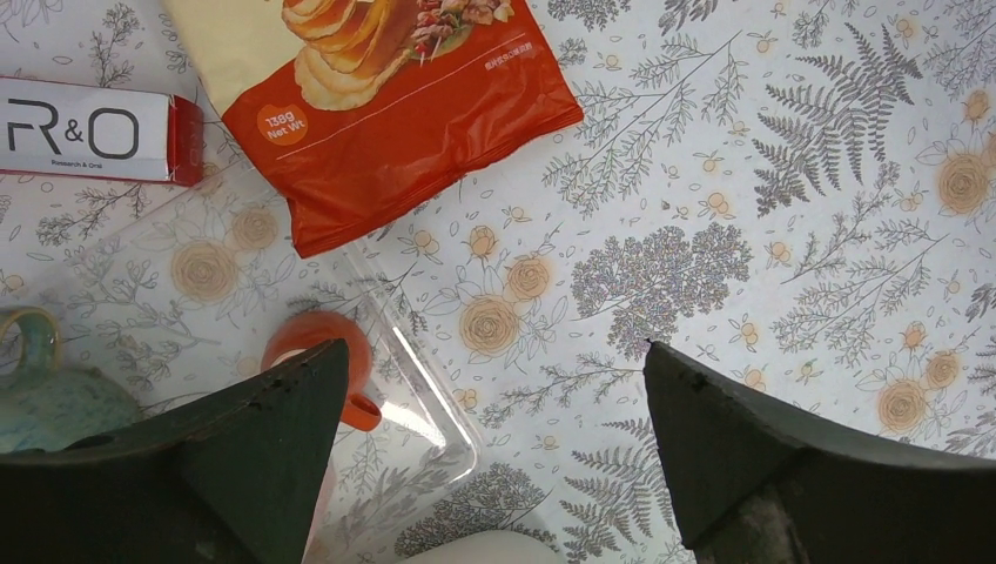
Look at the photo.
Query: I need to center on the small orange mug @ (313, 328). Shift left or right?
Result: From what I can see, left.
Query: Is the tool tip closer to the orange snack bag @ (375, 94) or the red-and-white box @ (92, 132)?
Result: The closer one is the orange snack bag.
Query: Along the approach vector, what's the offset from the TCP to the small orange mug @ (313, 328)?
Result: 3.5 inches along the approach axis.
